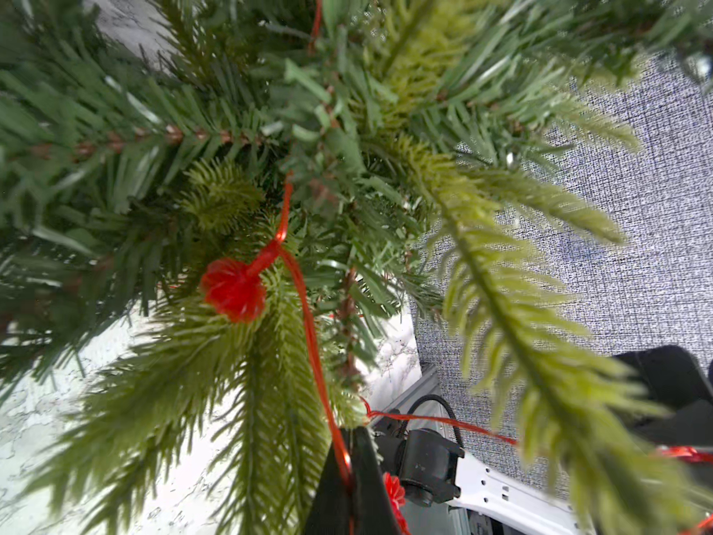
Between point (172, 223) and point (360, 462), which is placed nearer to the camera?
point (360, 462)

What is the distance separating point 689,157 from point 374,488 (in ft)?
2.28

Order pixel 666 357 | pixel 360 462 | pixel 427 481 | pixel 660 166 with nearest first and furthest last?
pixel 360 462
pixel 666 357
pixel 427 481
pixel 660 166

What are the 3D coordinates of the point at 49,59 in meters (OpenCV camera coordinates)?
(-0.081, -0.051, 0.076)

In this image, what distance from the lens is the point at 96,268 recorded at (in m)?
0.08

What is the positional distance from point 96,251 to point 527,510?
52.6cm

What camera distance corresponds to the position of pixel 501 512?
389 millimetres

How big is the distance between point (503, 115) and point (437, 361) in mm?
736

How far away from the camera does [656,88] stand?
0.50 metres

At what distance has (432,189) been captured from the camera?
7.9 centimetres

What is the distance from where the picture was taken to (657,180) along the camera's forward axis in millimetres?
508

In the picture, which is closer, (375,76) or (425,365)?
(375,76)

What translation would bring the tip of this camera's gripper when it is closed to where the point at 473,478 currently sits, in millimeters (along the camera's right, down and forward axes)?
(162, 216, 314)

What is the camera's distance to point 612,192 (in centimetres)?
53.9

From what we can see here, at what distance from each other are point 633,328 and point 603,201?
212 millimetres

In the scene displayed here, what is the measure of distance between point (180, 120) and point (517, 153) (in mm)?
103

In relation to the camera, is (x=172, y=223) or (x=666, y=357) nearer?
(x=172, y=223)

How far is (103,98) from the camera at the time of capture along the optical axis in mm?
73

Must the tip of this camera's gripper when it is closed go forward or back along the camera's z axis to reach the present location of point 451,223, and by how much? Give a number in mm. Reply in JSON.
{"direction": "back", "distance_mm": 23}

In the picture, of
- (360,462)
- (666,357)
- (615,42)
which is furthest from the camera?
(666,357)

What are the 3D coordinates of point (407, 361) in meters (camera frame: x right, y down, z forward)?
(0.112, 0.197, 0.672)

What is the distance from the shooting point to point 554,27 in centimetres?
8.9

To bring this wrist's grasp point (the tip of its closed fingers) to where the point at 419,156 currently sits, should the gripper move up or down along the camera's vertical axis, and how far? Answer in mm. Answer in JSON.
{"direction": "up", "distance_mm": 81}

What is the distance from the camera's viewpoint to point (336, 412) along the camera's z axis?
0.299 ft

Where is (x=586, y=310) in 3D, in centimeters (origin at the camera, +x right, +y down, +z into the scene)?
(42.3, 7.5, 57.0)

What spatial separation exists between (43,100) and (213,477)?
14.13 inches

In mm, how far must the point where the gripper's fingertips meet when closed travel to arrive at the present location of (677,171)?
677
